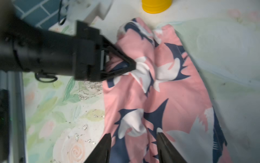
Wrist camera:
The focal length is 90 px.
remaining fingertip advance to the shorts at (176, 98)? About 75 millimeters.
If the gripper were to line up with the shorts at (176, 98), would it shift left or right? Right.
